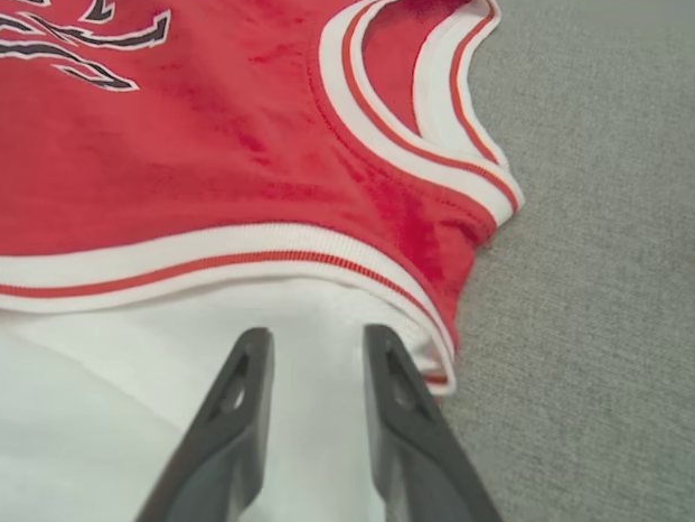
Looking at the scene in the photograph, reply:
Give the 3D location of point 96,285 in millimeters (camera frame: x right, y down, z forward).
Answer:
(-62, 6, 132)

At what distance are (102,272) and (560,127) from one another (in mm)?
170

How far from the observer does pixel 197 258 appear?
0.136m

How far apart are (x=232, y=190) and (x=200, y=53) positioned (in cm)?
6.1

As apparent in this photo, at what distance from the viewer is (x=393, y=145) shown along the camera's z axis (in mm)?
173

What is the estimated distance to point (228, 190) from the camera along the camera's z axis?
15.0 centimetres

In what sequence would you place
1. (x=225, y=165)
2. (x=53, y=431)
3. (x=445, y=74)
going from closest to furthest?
(x=53, y=431) < (x=225, y=165) < (x=445, y=74)

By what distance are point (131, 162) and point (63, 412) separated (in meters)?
0.072

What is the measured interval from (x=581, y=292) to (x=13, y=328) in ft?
0.498

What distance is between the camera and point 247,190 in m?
0.149

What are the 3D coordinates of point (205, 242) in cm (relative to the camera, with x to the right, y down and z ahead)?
(-3.6, -0.5, 13.9)

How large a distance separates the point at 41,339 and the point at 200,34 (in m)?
0.118

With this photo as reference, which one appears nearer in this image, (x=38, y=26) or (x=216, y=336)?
(x=216, y=336)

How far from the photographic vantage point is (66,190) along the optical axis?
0.149 m

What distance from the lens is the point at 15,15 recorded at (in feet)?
0.627

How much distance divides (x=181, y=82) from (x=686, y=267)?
167 millimetres

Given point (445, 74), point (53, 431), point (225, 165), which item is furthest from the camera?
point (445, 74)

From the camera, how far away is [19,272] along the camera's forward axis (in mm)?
131

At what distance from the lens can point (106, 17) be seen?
0.199 metres

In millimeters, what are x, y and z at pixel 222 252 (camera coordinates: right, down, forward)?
(-31, -2, 137)

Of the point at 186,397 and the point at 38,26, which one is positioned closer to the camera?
the point at 186,397

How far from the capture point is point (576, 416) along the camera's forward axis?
0.139 metres
